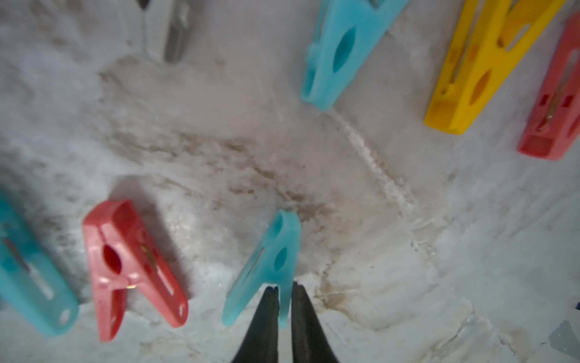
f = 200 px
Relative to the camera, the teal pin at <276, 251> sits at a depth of 82 mm.
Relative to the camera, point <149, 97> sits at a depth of 62 mm.
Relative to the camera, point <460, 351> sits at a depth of 181 mm.
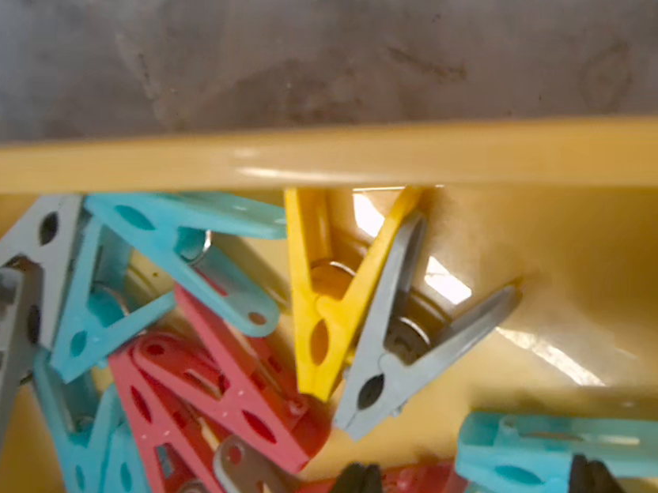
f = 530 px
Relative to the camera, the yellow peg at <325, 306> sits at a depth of 132 mm.
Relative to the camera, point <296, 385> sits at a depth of 157 mm.
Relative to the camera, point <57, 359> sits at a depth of 183 mm.
